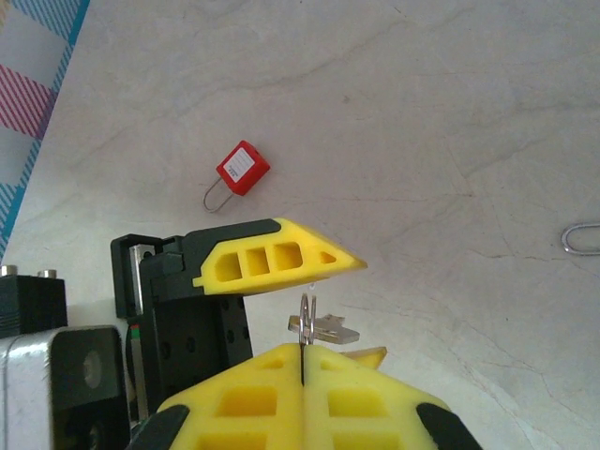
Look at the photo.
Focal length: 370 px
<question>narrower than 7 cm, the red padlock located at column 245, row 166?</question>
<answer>yes</answer>
